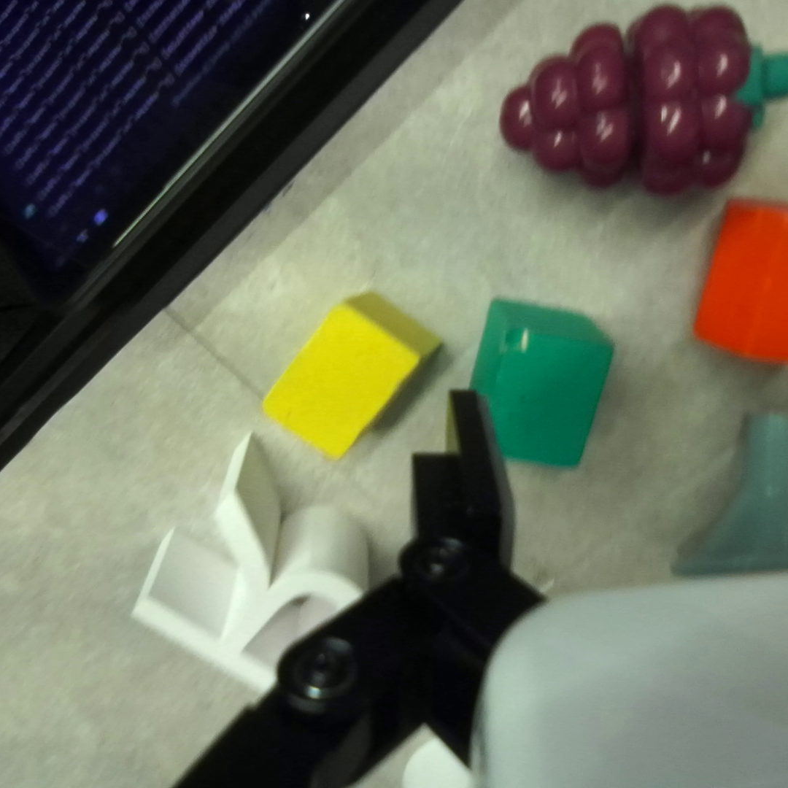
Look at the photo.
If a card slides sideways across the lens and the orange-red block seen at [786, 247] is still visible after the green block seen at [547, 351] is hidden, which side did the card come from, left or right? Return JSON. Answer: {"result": "left"}
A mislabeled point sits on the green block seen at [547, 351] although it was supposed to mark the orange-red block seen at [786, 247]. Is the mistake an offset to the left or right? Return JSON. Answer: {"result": "left"}
